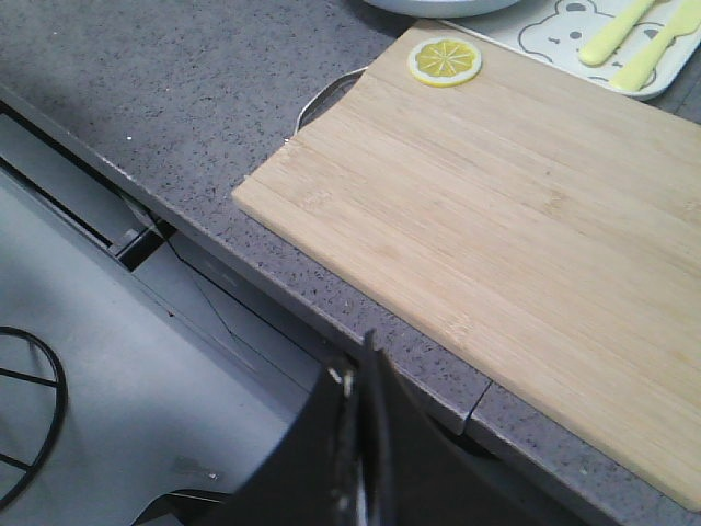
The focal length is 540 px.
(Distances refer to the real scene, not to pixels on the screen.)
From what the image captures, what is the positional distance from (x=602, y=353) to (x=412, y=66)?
0.852 feet

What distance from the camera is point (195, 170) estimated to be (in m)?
0.420

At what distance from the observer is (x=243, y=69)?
0.479 metres

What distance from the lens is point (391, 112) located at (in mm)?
413

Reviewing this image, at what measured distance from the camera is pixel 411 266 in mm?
338

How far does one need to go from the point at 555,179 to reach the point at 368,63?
19.8 cm

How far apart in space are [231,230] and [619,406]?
264mm

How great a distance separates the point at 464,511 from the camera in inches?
2.45

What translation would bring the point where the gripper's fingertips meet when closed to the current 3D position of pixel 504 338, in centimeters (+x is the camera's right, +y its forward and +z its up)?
(8.7, 19.2, -1.8)

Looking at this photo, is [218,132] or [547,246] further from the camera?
[218,132]

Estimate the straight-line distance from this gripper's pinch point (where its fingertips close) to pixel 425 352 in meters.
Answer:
0.215

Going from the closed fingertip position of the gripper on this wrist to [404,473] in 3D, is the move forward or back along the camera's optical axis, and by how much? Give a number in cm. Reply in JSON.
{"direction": "back", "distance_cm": 4.5}

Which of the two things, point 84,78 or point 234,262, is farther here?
point 84,78

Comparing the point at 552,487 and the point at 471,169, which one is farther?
the point at 471,169

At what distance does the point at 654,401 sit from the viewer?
0.926 ft

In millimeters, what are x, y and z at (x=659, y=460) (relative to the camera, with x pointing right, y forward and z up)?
(155, 270, -105)

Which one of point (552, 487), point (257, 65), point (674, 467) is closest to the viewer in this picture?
point (674, 467)

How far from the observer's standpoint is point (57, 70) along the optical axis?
1.646ft

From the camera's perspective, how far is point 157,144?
1.442 feet

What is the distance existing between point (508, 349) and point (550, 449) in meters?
0.055

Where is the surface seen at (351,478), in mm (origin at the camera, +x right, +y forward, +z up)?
(1, 84, -35)

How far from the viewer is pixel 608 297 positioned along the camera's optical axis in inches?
12.40

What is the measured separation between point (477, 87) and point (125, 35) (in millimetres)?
338

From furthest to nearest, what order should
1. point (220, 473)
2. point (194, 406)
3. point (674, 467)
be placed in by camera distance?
point (194, 406) → point (220, 473) → point (674, 467)

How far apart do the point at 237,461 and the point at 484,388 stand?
0.922 metres

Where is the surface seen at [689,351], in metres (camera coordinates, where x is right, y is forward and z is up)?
(0.185, 0.294, -0.055)

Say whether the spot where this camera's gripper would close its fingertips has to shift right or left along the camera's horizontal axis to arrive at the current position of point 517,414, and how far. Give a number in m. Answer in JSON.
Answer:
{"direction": "right", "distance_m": 0.091}
